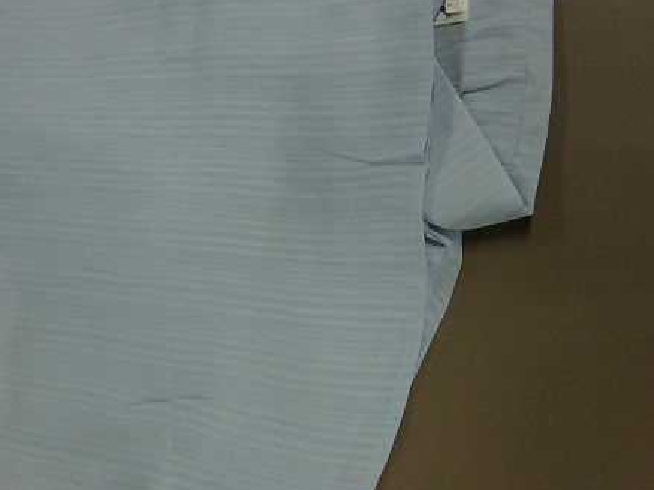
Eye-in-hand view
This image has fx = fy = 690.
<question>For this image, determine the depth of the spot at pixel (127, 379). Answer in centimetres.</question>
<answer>40.8 centimetres</answer>
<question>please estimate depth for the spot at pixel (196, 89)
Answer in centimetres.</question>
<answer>40.6 centimetres</answer>
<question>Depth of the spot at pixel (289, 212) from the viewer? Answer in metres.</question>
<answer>0.378 metres</answer>
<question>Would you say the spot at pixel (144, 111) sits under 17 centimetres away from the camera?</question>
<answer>nope</answer>
